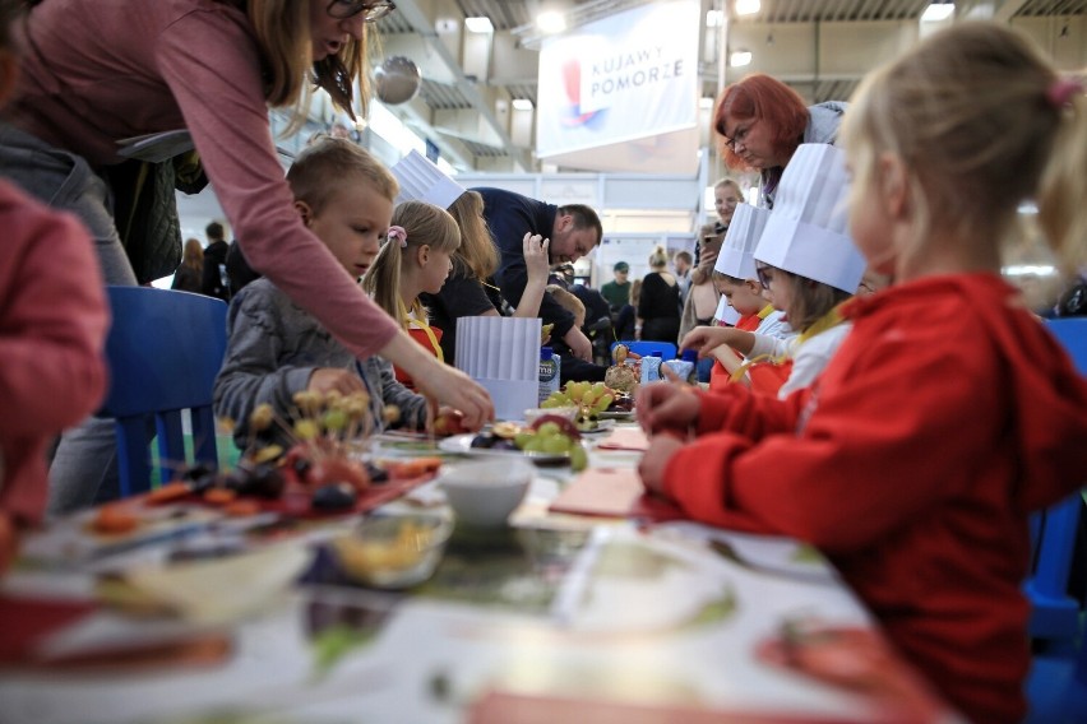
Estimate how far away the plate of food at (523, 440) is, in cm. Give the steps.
Opposite edges: (443, 440), (588, 461)
Actual span ≈ 23.0 cm
Span in pixels = sqrt((588 - 443)^2 + (461 - 440)^2) = 147 px
Focal length ≈ 700 px
Distance from the camera = focal length * actual span / span in pixels = 700 * 23.0 / 147 = 109.5 cm
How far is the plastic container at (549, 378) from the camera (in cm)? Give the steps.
Opposite edges: (542, 347), (541, 402)
Actual span ≈ 15.6 cm
Span in pixels = sqrt((542 - 541)^2 + (402 - 347)^2) = 55 px
Distance from the camera = focal length * actual span / span in pixels = 700 * 15.6 / 55 = 198.5 cm
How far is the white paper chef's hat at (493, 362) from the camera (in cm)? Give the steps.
Opposite edges: (499, 316), (499, 420)
Actual span ≈ 23.3 cm
Span in pixels = 420 - 316 = 104 px
Distance from the camera = focal length * actual span / span in pixels = 700 * 23.3 / 104 = 156.8 cm
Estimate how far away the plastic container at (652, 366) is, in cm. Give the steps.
Opposite edges: (651, 353), (651, 382)
Actual span ≈ 9.9 cm
Span in pixels = 382 - 353 = 29 px
Distance from the camera = focal length * actual span / span in pixels = 700 * 9.9 / 29 = 239.0 cm
